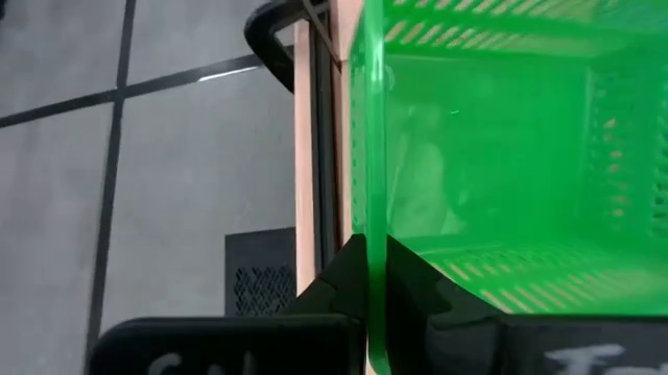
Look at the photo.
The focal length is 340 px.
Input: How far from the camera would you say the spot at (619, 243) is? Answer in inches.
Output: 9.2 in
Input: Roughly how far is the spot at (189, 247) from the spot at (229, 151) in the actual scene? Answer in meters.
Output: 0.421 m
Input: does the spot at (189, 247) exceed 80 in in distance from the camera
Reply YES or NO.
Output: NO
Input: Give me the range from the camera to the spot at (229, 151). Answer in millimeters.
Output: 1397 mm
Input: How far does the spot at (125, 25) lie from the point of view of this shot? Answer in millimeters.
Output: 1807 mm
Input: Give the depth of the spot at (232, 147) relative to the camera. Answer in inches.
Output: 54.9 in
